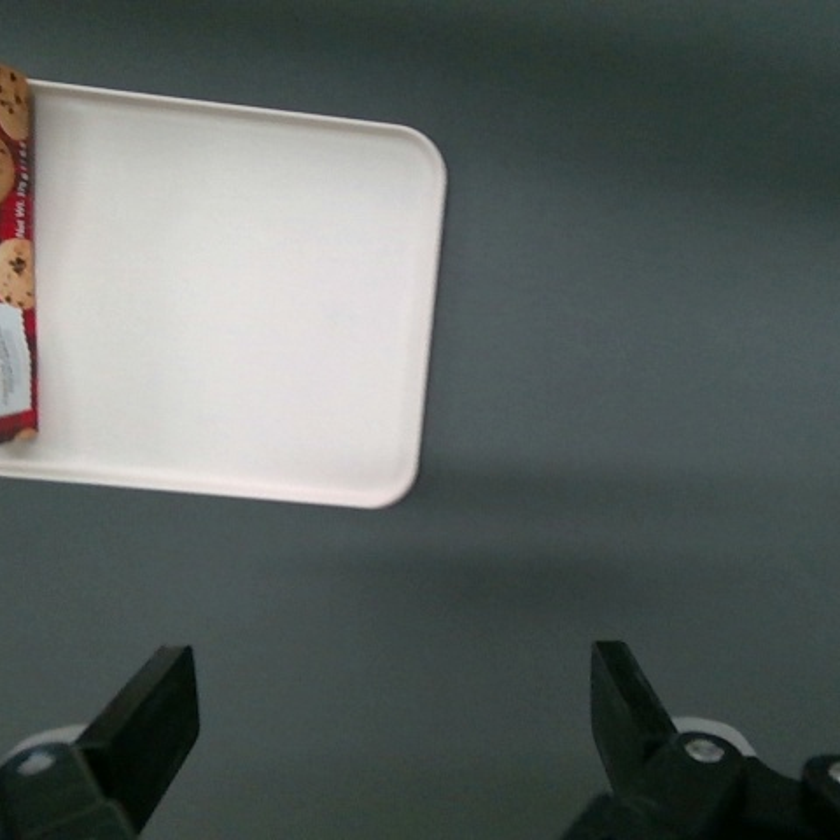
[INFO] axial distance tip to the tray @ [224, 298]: 13.1 in.
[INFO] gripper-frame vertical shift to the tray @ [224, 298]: Up: 3.6 in.
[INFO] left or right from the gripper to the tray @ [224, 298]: Left.
